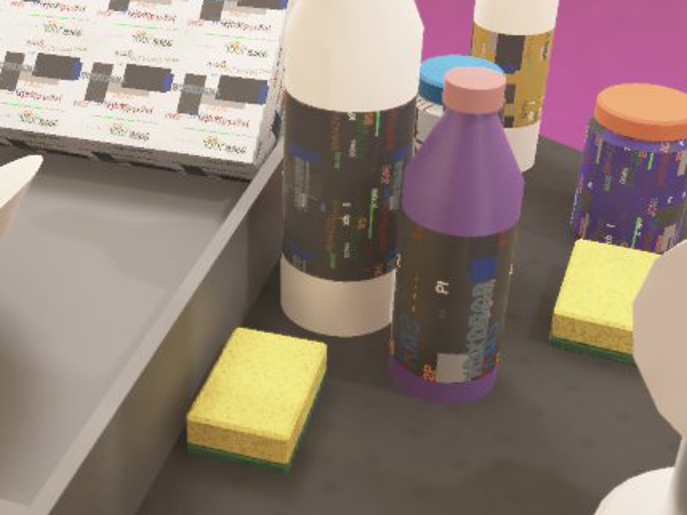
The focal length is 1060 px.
I need to know: is the bottle near (521,5) over 30 cm from the camera?
Answer: Yep.
The box near (109,27) or point (490,74): which one is farther away from the camera?
Answer: box near (109,27)
For this image, determine the depth of the sponge near (258,400). (Unit: cm) Just the number.
Answer: 55.8
Please report the distance between the lens and point (431,69). (Unit: cm) Just the number.
Answer: 67.8
The box near (109,27) and the sponge near (258,400): distance (cm)? Just the number.
Answer: 37.1
Give me the depth of point (72,275). (Unit: cm) Just the number.
Answer: 69.0
What's the camera's distance to point (341,336) (cm)? Just the number.
Answer: 65.4
